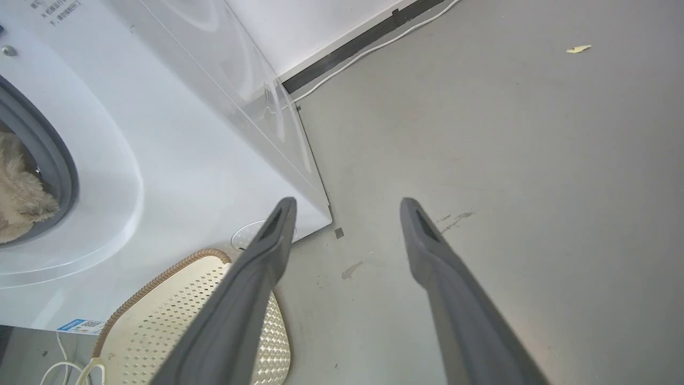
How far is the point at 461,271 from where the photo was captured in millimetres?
74

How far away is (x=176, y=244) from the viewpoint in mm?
405

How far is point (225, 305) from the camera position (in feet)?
0.210

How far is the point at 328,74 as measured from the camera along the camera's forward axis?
32.10 inches

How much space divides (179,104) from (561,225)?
518mm

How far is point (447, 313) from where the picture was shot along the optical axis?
0.067 m

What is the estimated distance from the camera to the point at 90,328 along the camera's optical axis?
0.532 metres

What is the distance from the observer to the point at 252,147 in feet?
1.039

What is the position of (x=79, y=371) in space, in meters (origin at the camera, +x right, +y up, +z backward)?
(-0.655, -0.461, -0.613)

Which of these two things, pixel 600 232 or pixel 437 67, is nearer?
pixel 600 232

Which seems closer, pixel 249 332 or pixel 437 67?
pixel 249 332

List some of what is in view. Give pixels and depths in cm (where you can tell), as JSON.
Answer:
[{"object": "plush", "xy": [18, 198]}, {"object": "gasket", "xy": [59, 161], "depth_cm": 27.5}, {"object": "white cord", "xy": [374, 49]}, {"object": "basket", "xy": [155, 321], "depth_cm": 47.3}]

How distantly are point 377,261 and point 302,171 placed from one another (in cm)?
20.7

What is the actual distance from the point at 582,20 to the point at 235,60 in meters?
0.726

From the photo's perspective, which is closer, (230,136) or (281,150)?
(230,136)

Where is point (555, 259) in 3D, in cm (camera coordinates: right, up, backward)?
(30.6, -9.9, -35.9)

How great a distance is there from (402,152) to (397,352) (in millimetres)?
371

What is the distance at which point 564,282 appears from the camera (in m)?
0.341
